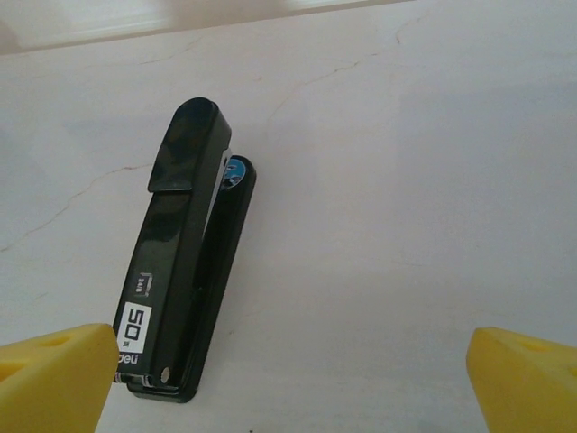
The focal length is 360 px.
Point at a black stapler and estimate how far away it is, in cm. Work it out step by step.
Location: (201, 185)
Opposite edges: (142, 396), (220, 113)
Span in the image = sqrt((220 - 142)^2 + (396 - 113)^2) = 294 px
Real span ≈ 14.5 cm
Distance = focal length * real span / span in the image = 360 * 14.5 / 294 = 17.8 cm
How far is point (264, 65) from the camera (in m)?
0.33
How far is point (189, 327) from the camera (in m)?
0.17
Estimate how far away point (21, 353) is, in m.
0.07
